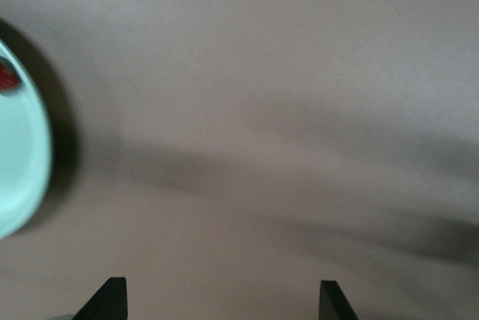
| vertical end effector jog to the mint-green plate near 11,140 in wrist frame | Up: 81 millimeters. |
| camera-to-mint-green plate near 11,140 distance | 266 millimeters. |
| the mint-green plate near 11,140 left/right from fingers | Left: 180 millimeters. |
